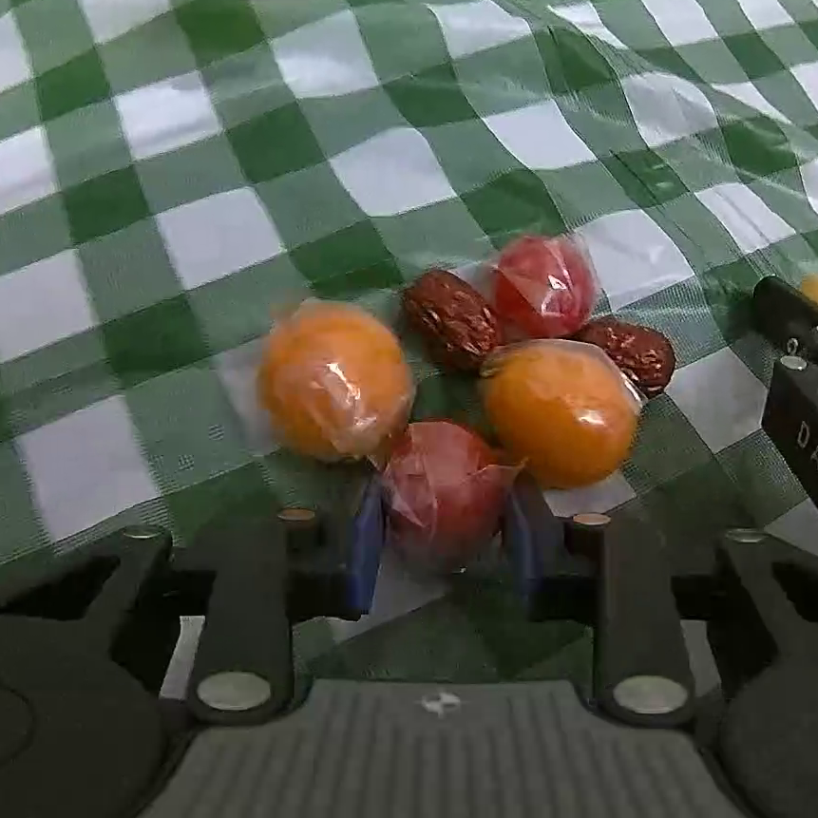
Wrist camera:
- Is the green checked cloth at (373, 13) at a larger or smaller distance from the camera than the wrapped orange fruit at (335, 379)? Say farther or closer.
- farther
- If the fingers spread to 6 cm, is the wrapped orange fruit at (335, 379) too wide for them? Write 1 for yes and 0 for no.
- 0
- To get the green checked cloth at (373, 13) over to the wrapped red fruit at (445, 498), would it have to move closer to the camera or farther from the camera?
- closer
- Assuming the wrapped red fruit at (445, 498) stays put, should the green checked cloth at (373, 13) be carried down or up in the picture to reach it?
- down
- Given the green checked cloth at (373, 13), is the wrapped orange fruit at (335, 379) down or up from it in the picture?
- down
